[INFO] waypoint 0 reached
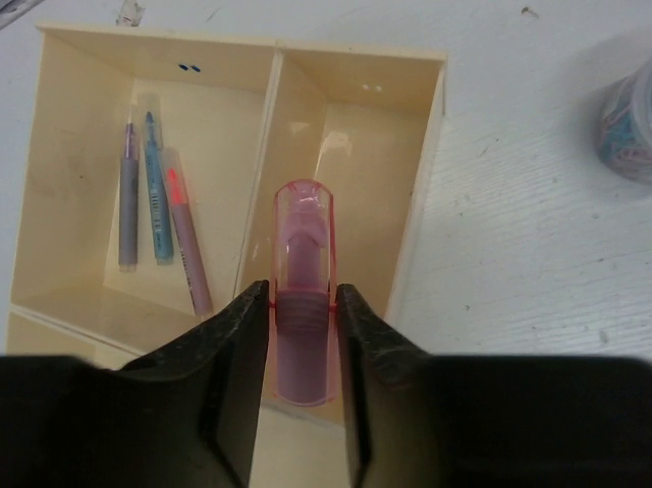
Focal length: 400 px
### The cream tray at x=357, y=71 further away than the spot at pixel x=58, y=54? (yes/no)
No

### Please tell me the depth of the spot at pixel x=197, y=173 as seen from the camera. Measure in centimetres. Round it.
Approx. 27 centimetres

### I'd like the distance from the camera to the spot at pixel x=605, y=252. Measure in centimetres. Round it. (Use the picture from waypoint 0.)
Approx. 21 centimetres

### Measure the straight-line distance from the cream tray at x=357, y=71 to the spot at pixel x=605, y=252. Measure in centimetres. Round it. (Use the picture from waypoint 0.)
Approx. 16 centimetres

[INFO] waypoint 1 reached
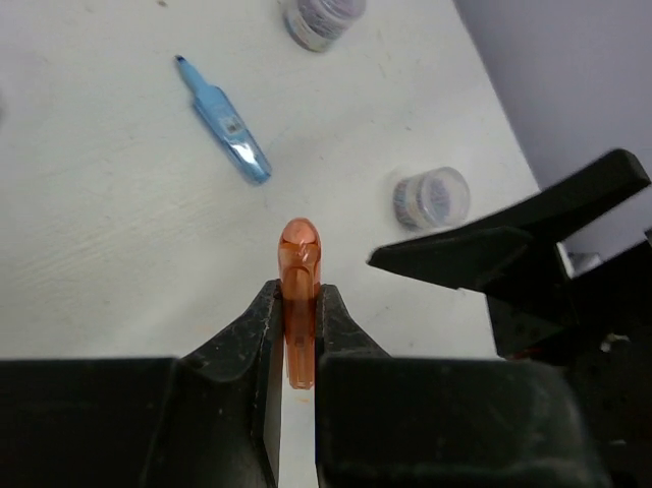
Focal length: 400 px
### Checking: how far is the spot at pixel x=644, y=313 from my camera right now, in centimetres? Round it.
Approx. 16 centimetres

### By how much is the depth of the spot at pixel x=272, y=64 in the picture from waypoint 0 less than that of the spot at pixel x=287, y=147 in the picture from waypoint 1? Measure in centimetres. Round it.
16 centimetres

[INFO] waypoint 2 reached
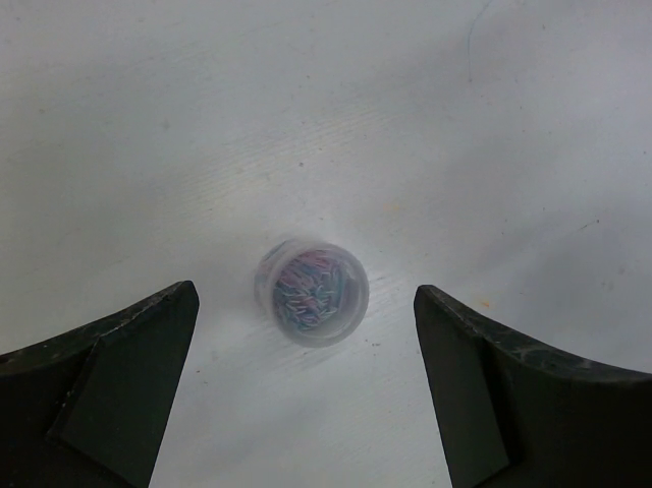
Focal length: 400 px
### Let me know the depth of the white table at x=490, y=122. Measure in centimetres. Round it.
Approx. 30 centimetres

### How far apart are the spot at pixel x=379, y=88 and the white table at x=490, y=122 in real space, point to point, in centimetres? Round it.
Approx. 9 centimetres

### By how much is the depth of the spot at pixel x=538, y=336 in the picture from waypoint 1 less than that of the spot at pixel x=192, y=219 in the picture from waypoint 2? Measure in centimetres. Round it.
7 centimetres

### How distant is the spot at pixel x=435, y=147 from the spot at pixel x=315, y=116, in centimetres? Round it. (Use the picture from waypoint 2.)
Approx. 9 centimetres

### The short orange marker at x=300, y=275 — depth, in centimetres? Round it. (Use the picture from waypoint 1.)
Approx. 12 centimetres

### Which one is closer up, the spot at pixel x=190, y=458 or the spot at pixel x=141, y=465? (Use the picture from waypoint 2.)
The spot at pixel x=141, y=465

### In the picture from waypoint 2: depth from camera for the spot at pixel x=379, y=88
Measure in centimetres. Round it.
Approx. 28 centimetres

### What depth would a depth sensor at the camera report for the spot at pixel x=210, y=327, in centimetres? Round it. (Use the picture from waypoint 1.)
Approx. 30 centimetres

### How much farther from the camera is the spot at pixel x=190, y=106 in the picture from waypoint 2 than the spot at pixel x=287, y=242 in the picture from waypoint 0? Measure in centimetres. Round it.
11 centimetres

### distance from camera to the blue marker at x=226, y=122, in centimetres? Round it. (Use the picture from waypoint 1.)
Approx. 32 centimetres

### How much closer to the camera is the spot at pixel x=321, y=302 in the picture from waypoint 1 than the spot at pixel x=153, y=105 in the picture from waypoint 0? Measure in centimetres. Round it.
16 centimetres

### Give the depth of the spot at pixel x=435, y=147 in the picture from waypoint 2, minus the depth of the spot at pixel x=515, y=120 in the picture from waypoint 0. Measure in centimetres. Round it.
7 centimetres

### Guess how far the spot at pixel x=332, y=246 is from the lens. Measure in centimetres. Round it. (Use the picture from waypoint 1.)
Approx. 37 centimetres

